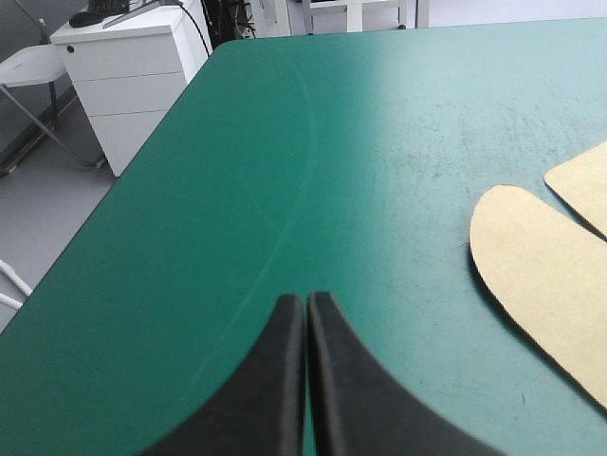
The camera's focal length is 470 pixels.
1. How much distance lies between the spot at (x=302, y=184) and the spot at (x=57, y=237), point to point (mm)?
1672 millimetres
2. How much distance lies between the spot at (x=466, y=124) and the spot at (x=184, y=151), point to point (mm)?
300 millimetres
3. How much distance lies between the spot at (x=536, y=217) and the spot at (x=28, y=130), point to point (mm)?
2570 millimetres
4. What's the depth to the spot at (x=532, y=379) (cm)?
27.5 centimetres
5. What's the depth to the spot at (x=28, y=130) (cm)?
238.8 centimetres
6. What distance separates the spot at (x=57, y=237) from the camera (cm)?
182.2 centimetres
